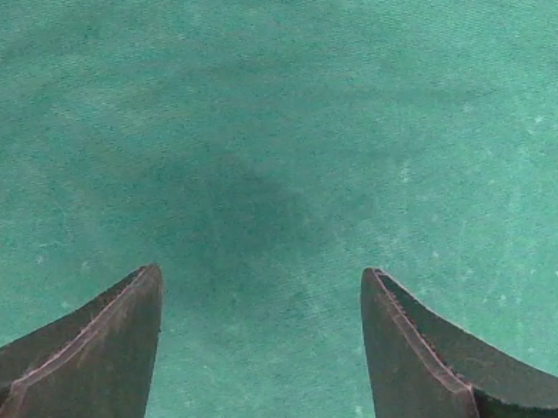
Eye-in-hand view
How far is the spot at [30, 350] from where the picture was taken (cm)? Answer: 9.0
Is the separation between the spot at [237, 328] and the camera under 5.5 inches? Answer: No
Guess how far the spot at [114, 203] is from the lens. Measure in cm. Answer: 17.9
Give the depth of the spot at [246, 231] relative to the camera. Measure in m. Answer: 0.182
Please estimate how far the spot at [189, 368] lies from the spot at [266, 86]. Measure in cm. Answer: 9.8
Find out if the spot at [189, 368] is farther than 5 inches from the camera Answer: Yes
